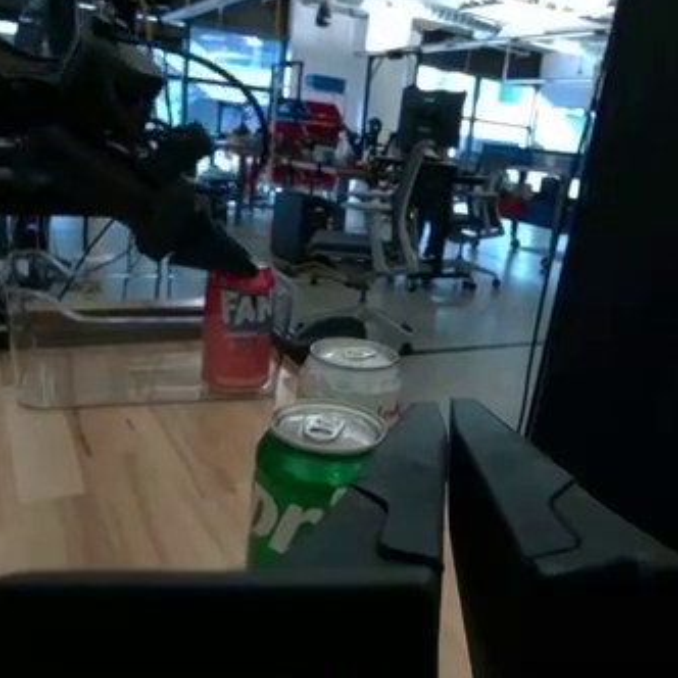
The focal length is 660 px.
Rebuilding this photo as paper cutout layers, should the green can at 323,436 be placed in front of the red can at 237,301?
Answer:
yes
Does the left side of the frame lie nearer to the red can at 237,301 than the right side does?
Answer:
yes
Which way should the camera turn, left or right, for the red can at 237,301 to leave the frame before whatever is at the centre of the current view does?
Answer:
right
